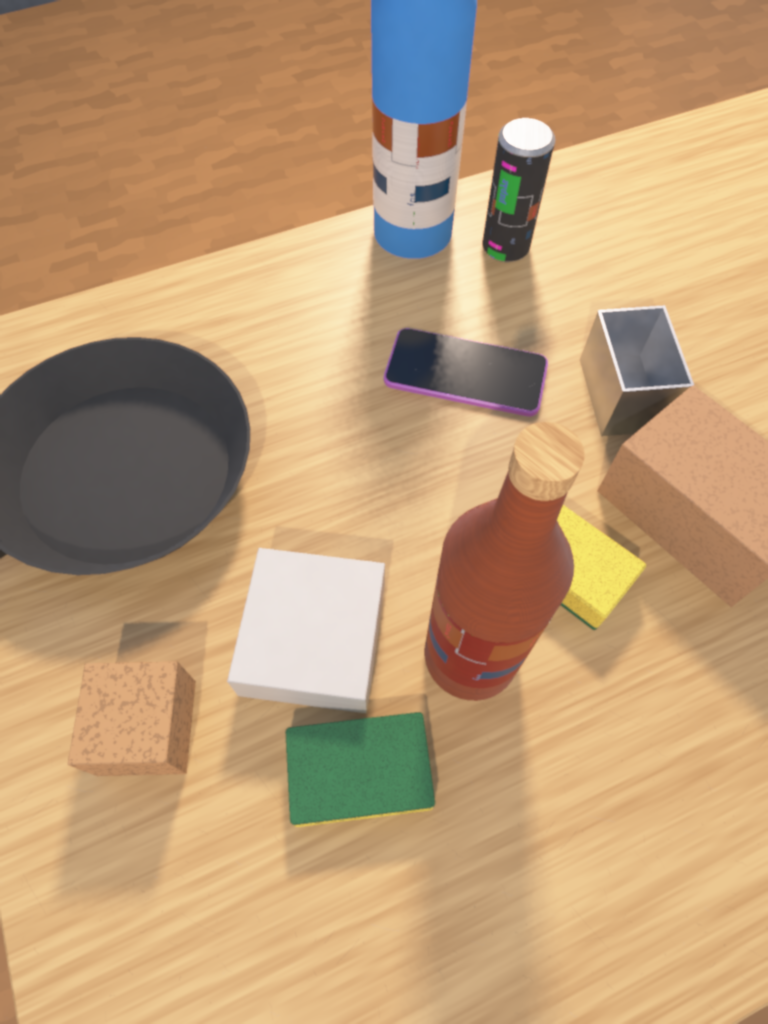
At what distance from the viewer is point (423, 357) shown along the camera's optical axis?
2.304 feet

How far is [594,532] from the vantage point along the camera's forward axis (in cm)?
58.6

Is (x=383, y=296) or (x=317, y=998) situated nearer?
(x=317, y=998)

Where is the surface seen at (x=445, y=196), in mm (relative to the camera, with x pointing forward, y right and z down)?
(719, 62, -318)

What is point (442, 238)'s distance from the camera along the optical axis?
76.7cm

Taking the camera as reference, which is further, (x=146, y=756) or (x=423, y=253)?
(x=423, y=253)

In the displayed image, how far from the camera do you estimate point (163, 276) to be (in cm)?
76.3

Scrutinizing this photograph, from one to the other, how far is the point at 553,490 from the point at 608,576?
288 millimetres

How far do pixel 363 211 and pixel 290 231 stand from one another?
0.09m

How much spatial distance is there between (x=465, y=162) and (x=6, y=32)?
173.5cm

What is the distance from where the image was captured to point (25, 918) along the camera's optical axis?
48.6cm

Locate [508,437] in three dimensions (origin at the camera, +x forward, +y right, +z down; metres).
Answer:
(0.669, 0.117, -0.070)

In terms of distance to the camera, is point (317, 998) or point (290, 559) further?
point (290, 559)

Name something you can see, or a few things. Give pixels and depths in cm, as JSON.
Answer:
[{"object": "box", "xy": [133, 719], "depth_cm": 49.1}, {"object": "bottle", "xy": [504, 569], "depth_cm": 36.7}]

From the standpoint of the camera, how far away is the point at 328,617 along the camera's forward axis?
21.20 inches

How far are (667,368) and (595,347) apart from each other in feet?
0.22

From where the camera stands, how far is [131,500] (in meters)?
0.63

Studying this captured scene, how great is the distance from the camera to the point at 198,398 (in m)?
0.68
